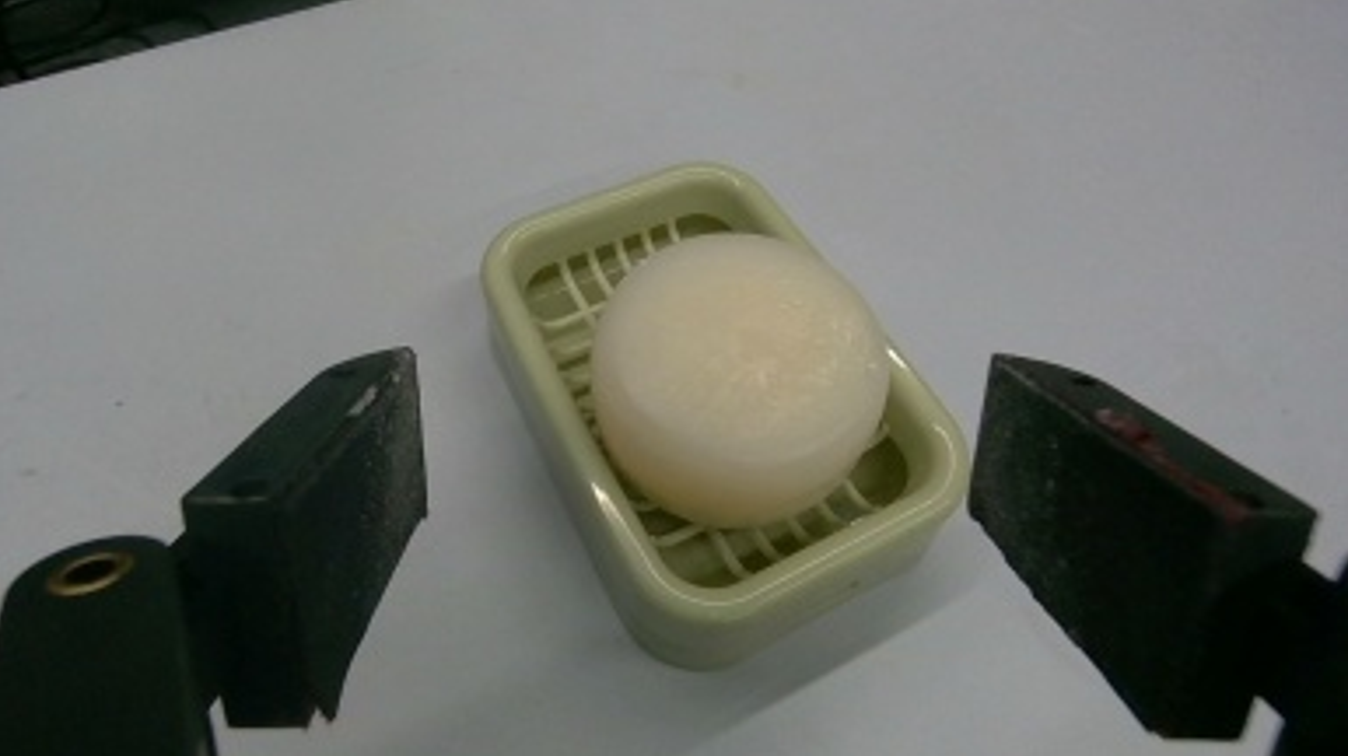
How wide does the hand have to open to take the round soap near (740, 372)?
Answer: 65 millimeters, roughly.
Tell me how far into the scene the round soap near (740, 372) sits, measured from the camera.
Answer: It's about 159 millimeters away.
